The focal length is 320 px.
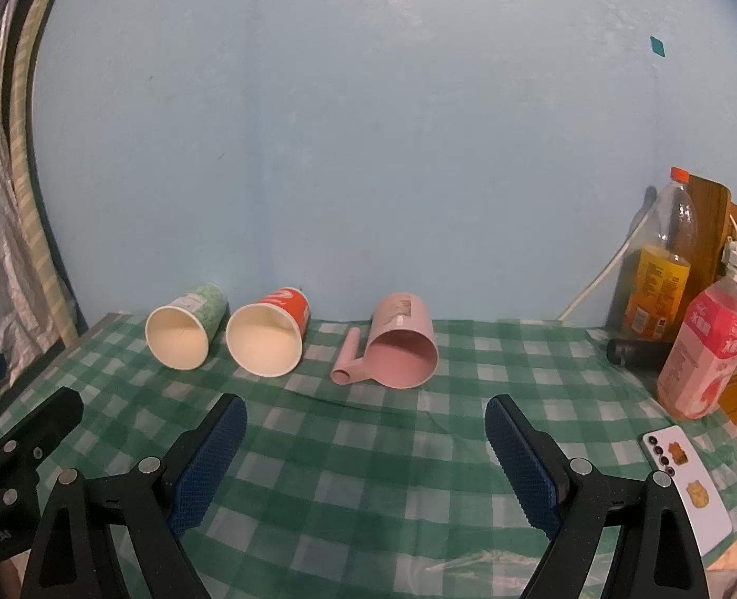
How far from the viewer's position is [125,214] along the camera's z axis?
407 mm

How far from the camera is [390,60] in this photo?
0.30 meters

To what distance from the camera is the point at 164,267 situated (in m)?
0.44

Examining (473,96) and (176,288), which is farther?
(176,288)

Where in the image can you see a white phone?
[686,475]

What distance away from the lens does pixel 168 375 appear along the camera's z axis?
0.34 meters

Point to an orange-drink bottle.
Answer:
(661,265)

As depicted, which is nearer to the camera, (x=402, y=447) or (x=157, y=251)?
(x=402, y=447)

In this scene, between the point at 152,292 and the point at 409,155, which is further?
the point at 152,292

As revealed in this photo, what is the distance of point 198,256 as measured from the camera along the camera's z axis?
1.415ft

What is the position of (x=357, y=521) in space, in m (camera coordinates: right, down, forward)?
(-0.008, 0.159, 0.195)

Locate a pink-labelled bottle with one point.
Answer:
(705, 350)

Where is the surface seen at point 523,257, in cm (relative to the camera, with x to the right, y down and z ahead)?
(20.4, -5.7, 39.1)

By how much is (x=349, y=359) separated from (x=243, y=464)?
0.524 feet

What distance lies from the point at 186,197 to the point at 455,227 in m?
0.37

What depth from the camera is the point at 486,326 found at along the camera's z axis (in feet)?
1.40

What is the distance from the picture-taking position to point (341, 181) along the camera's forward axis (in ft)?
1.22

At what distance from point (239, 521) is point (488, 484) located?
0.20m

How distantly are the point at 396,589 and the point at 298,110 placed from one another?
463mm

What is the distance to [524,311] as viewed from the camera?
1.393 feet
